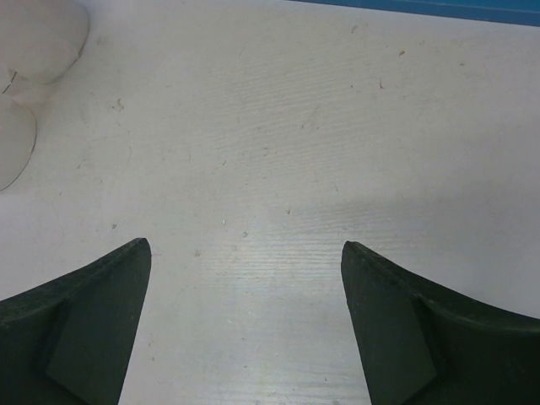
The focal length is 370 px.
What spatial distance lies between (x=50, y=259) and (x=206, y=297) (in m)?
0.179

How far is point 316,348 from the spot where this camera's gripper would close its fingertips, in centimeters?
13.1

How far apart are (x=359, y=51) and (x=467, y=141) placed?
0.355 feet

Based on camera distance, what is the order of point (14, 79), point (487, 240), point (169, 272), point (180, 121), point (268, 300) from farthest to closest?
point (14, 79) → point (180, 121) → point (169, 272) → point (268, 300) → point (487, 240)

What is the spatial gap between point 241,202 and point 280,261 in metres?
0.057

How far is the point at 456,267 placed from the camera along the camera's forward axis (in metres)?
0.231

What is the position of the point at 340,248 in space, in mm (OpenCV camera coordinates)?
(48, 32, 257)

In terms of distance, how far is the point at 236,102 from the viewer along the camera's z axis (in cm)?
31.8

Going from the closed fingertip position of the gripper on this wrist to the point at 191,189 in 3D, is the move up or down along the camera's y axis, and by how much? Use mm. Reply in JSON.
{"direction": "up", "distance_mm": 29}

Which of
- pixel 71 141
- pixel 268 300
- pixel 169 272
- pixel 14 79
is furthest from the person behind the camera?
pixel 14 79

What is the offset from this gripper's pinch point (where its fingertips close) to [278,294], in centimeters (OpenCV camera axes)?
(1.6, 4.8, 11.4)

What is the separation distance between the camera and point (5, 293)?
0.355m

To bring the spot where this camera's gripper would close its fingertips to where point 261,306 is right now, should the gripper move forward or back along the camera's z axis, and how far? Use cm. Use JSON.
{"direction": "forward", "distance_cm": 11.6}

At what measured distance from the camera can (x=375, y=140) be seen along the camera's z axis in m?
0.268

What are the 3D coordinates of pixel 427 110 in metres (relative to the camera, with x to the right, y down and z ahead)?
(0.110, -0.064, 0.261)

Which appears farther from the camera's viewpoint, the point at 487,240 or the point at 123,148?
the point at 123,148

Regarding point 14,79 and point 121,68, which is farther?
point 14,79

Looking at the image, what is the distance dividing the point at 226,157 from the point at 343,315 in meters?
0.155

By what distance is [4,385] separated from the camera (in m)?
0.060

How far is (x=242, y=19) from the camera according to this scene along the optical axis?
0.340m

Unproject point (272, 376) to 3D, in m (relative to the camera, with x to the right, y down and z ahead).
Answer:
(0.001, 0.119, 0.250)

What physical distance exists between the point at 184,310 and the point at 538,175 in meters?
0.258

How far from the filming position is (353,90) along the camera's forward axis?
284mm

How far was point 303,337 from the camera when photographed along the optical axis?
0.819 feet

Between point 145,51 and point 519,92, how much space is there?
1.086ft

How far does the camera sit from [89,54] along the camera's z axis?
1.327ft
